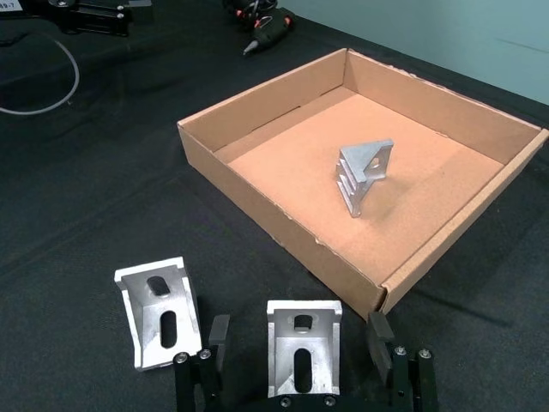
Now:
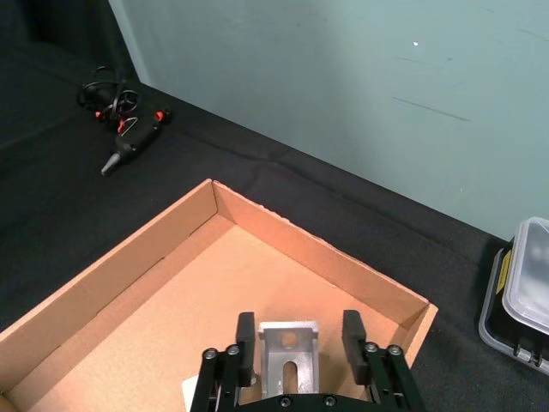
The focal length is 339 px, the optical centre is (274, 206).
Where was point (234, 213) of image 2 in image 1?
[360, 81]
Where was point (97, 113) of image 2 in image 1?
[238, 12]
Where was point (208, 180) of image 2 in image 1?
[344, 49]
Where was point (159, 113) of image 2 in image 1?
[287, 19]
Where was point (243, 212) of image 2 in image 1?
[369, 77]
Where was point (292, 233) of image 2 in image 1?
[416, 87]
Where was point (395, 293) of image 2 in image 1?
[508, 128]
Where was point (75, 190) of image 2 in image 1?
[221, 64]
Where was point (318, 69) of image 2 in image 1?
[422, 13]
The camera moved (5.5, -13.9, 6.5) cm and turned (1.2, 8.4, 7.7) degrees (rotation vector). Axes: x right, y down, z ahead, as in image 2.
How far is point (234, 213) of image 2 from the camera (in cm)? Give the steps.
Same point in image 1: (360, 81)
Lens distortion: small
Without the rotation = (360, 81) rotated by (-1.2, -8.4, -7.7) degrees = (292, 85)
Parallax in y = 85 − 213 = -128 px
Pixels from centre = 85 − 206 = -121 px
Depth = (focal length × move down − pixels from centre × move ahead) / parallax = (339 × (-13.9) − (-121) × 6.5) / (-128) = (-4712.1 − (-786.5)) / (-128) = -3925.6 / (-128) = 30.7 cm
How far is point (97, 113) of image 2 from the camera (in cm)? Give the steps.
Same point in image 1: (238, 12)
Lens distortion: small
Without the rotation = (238, 12) rotated by (-1.2, -8.4, -7.7) degrees = (161, 25)
Parallax in y = 25 − 113 = -88 px
Pixels from centre = 25 − 206 = -181 px
Depth = (focal length × move down − pixels from centre × move ahead) / parallax = (339 × (-13.9) − (-181) × 6.5) / (-88) = (-4712.1 − (-1176.5)) / (-88) = -3535.6 / (-88) = 40.2 cm
